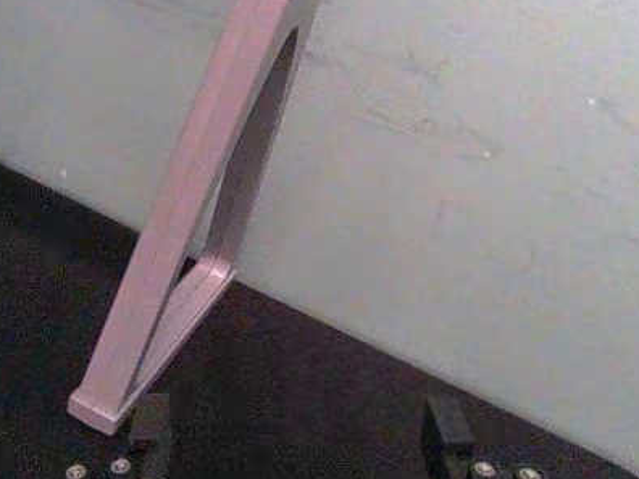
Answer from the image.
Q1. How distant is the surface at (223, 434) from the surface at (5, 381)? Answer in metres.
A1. 0.110

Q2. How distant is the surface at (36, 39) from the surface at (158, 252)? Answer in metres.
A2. 0.244

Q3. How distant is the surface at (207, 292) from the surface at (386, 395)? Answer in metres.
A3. 0.130

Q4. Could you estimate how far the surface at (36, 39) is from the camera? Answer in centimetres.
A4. 42.3

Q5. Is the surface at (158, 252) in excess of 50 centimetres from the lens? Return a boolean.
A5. False

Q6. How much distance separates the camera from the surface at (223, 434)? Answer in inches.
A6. 12.9

